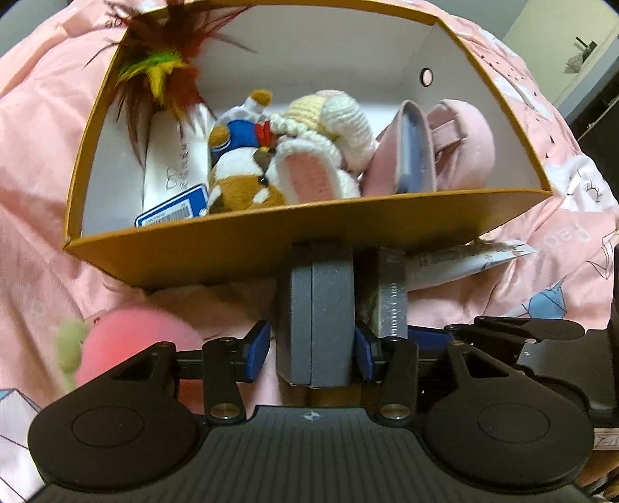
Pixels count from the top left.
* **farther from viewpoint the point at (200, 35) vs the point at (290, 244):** the point at (200, 35)
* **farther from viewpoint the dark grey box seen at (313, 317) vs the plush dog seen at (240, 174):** the plush dog
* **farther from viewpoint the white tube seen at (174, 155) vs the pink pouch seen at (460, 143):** the white tube
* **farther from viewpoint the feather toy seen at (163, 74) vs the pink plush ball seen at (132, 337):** the feather toy
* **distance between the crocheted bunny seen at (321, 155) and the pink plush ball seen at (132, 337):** 0.13 m
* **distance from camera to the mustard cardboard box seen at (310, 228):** 0.14 m
